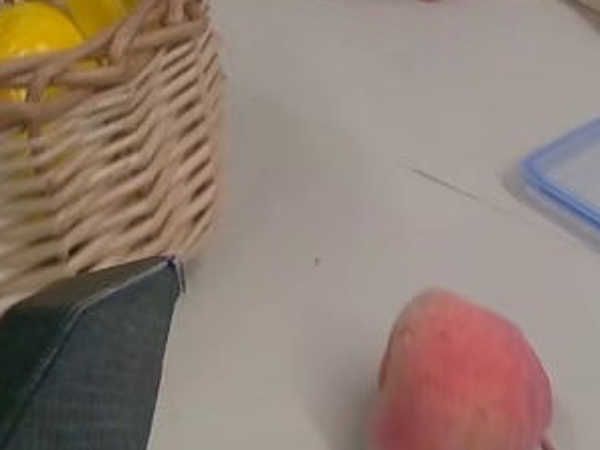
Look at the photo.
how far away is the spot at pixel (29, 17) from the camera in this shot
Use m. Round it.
Estimated at 0.34 meters.
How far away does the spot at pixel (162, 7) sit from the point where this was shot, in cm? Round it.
About 28 centimeters.
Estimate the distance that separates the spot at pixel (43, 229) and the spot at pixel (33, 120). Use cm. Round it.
They're about 4 centimeters apart.
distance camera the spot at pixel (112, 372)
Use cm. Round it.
Around 8 centimeters.
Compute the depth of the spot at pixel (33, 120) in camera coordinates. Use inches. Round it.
9 inches from the camera.
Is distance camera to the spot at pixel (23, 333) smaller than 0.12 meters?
yes
